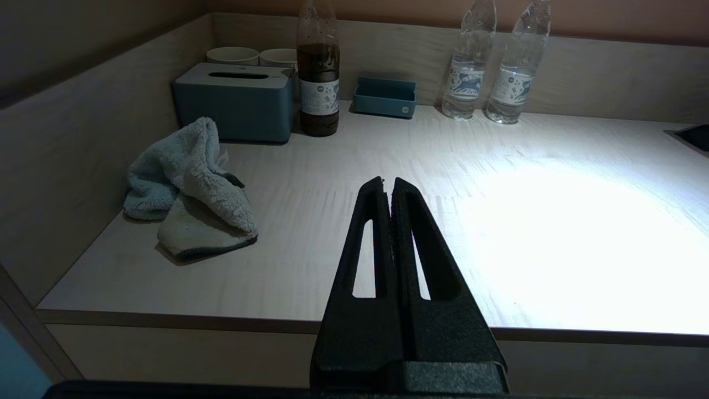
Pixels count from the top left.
- Say the depth of the surface at <26, 341>.
- 309 mm
- How far off is the surface at <241, 229> from the surface at <56, 339>?
- 185 mm
- Report the depth value at the surface at <594, 317>.
- 329 mm
- What's the camera's distance to the surface at <241, 229>?
- 374 mm
- What's the 3D distance the surface at <26, 341> to the surface at <523, 313>?
- 439 mm
